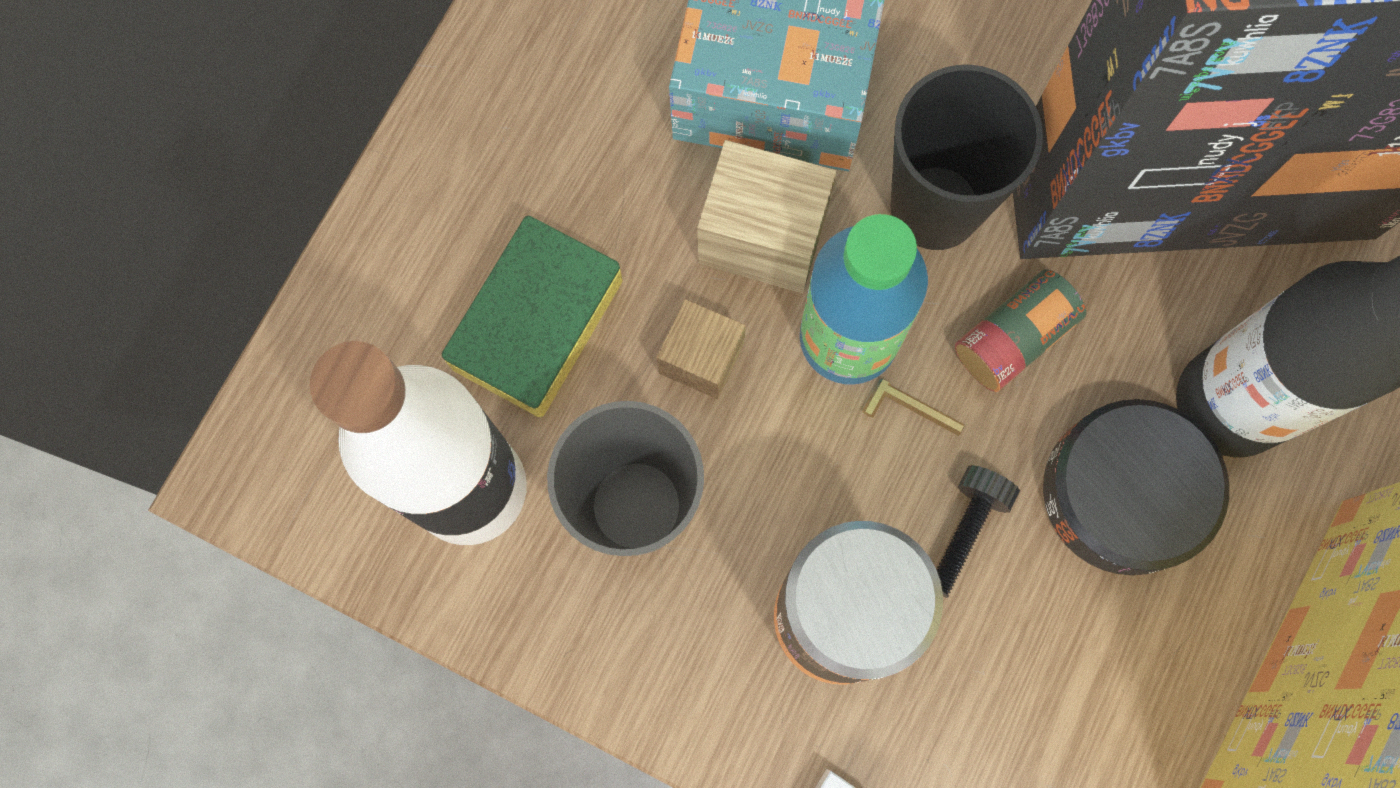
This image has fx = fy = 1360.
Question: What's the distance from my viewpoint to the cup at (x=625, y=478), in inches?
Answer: 27.4 inches.

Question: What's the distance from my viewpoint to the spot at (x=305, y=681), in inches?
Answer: 61.9 inches.

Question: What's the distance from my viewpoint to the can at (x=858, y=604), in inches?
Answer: 22.2 inches.

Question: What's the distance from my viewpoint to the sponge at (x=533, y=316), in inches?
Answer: 27.2 inches.

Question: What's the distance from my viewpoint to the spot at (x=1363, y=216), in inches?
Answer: 27.1 inches.

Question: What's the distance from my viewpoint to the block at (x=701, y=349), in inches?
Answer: 26.8 inches.

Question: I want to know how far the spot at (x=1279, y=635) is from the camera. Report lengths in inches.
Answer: 26.5 inches.

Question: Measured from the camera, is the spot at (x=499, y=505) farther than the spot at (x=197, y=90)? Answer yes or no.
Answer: No.

